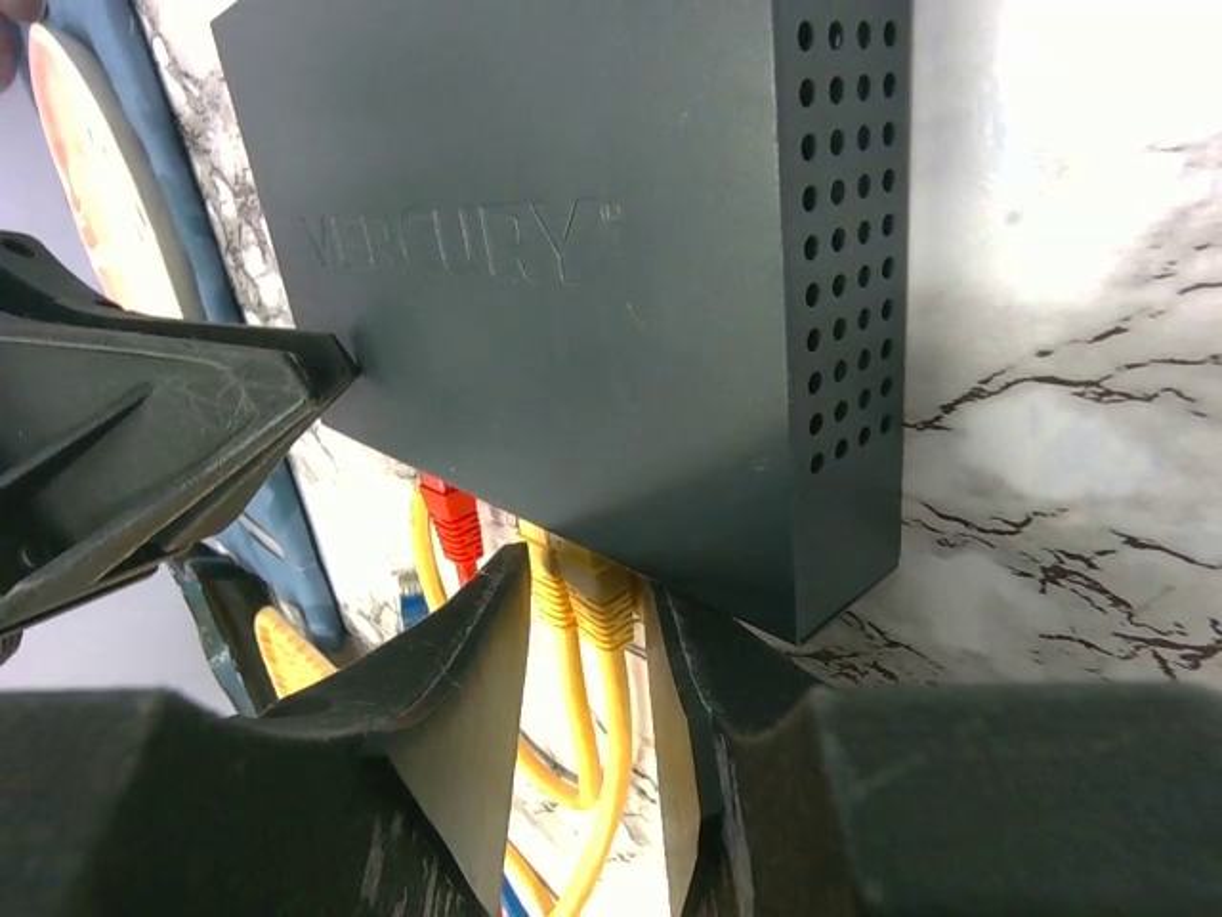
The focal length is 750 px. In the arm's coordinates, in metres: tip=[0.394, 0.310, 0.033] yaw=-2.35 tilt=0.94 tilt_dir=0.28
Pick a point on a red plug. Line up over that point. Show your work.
Red plug: pixel (451, 507)
Going straight down, the gripper lands at: (585, 561)
Gap right in the image ~ -0.052 m
Gap up in the image ~ -0.010 m (as if seen from straight overhead; perspective puts the point's pixel above the landing spot)
Image right, in the arm's axes = (cos(yaw), sin(yaw)) = (cos(-2.35), sin(-2.35)) = (-0.703, -0.711)
Image up, in the arm's axes = (-sin(yaw), cos(yaw)) = (0.711, -0.703)
Move = gap right * image right + gap up * image up = -0.052 * (-0.703, -0.711) + (-0.010) * (0.711, -0.703) = (0.029, 0.044) m
Target = tip + move = (0.394, 0.310) + (0.029, 0.044) = (0.423, 0.354) m
Length of the move = sqrt(0.029**2 + 0.044**2) = 0.053 m
Lined up to begin with (within 0.02 m)? 0.053 >= 0.02, so no
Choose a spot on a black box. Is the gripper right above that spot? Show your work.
Black box: pixel (596, 234)
Going straight down, the gripper lands at: (585, 561)
Gap right in the image ~ 0.023 m
Gap up in the image ~ 0.068 m
Image right, in the arm's axes = (cos(yaw), sin(yaw)) = (cos(-2.35), sin(-2.35)) = (-0.703, -0.711)
Image up, in the arm's axes = (-sin(yaw), cos(yaw)) = (0.711, -0.703)
Move = gap right * image right + gap up * image up = 0.023 * (-0.703, -0.711) + 0.068 * (0.711, -0.703) = (0.032, -0.064) m
Target = tip + move = (0.394, 0.310) + (0.032, -0.064) = (0.426, 0.246) m
Length of the move = sqrt(0.032**2 + (-0.064)**2) = 0.072 m
Lined up (within 0.02 m)? 0.072 >= 0.02, so no
